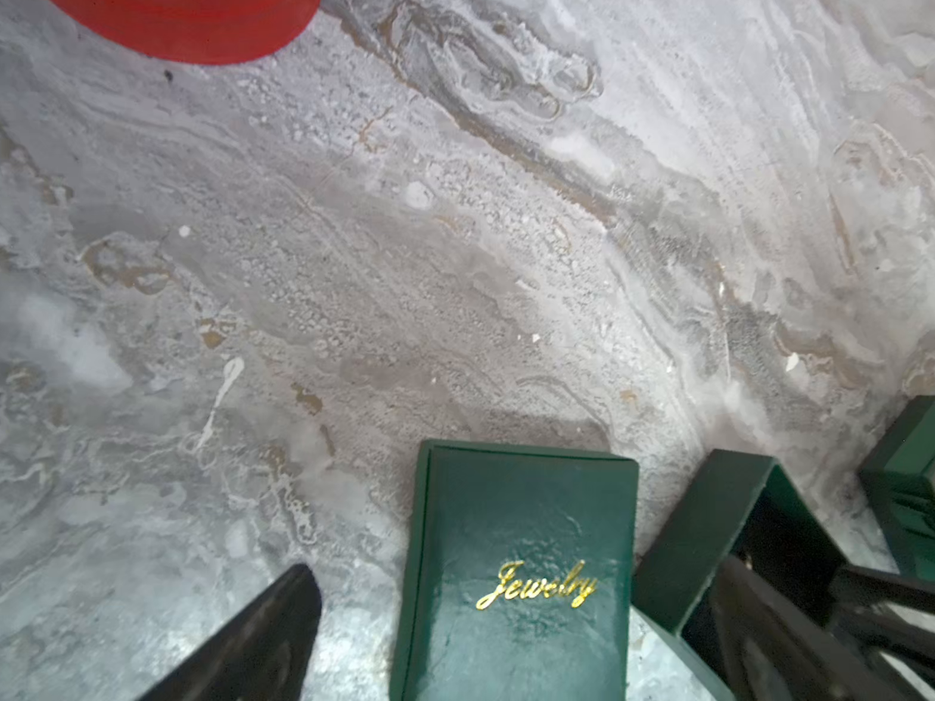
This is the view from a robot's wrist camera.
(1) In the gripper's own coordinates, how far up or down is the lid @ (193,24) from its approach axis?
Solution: up by 11.6 centimetres
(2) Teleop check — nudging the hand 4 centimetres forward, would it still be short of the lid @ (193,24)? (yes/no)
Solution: yes
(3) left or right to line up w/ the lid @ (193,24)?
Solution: left
